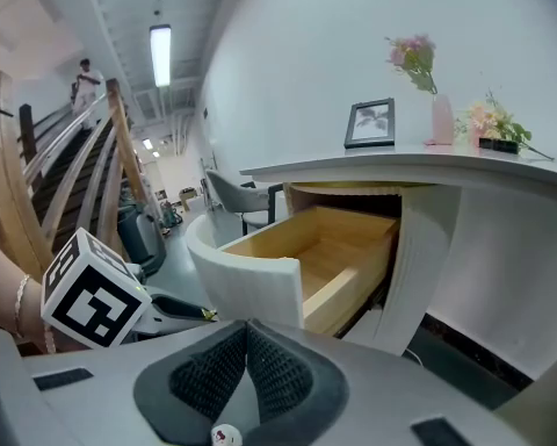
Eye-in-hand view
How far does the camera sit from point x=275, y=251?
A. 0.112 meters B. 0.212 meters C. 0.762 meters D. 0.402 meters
D.
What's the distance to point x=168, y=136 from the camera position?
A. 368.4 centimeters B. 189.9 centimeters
A.
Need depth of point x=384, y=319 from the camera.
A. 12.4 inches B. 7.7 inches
A.
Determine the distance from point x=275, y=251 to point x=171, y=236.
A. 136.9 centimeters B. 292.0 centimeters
B.
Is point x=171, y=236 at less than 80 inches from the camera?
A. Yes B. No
B.
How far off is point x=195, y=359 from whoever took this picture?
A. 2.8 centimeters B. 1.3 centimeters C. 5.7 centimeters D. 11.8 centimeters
C.
